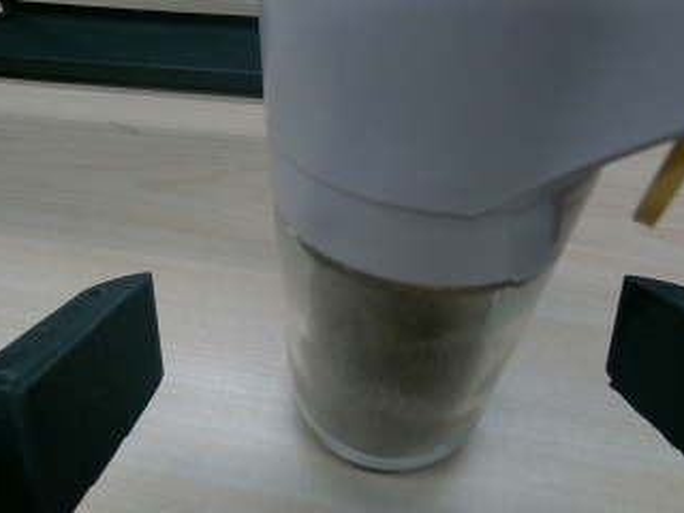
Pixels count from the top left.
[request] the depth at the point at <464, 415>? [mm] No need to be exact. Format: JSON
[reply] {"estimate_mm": 100}
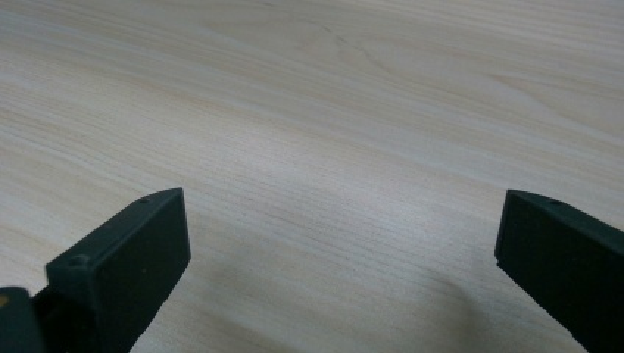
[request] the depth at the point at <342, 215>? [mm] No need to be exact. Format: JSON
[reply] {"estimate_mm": 163}
